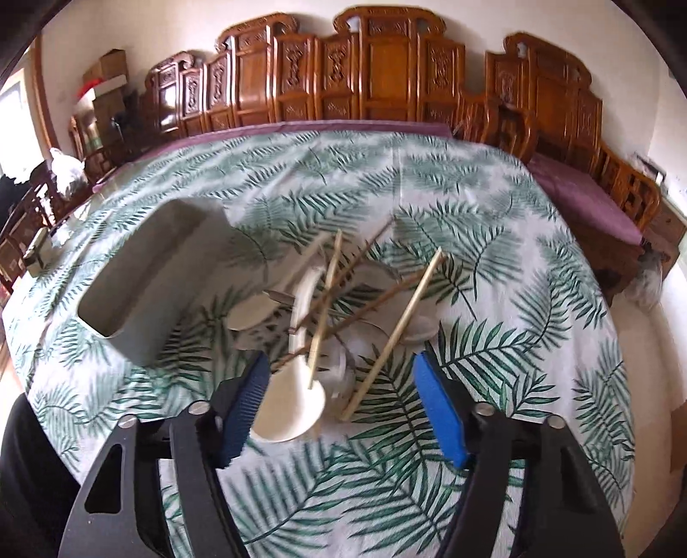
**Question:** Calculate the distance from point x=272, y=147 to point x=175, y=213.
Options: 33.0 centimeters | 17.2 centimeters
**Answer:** 33.0 centimeters

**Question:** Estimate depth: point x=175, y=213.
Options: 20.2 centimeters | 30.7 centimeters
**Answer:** 30.7 centimeters

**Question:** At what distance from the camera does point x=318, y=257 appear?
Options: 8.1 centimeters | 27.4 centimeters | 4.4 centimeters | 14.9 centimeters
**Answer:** 27.4 centimeters

